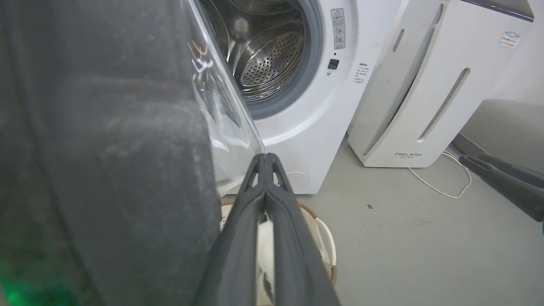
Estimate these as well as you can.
1. does the white appliance seen at (425, 85) sit further than 0.54 meters away from the lens
Yes
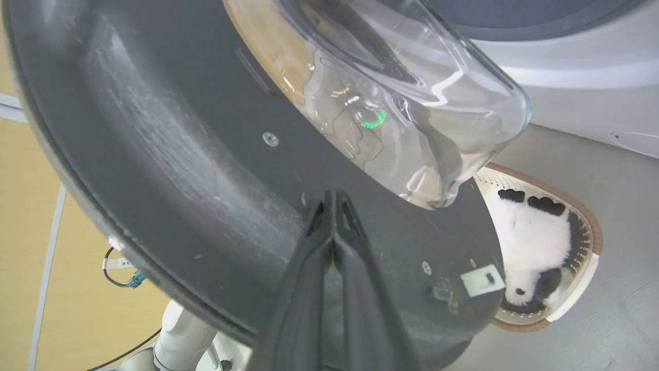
2. does point (524, 63) sit further than 0.5 meters away from the lens
No
